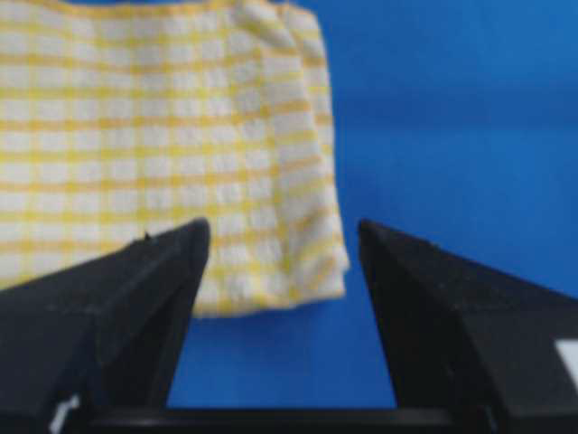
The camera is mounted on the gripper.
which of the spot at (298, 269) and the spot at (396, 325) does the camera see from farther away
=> spot at (298, 269)
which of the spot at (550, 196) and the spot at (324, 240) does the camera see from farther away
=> spot at (550, 196)
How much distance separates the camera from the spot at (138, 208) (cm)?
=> 22.5
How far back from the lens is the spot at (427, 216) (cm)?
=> 25.3
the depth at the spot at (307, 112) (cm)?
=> 24.0
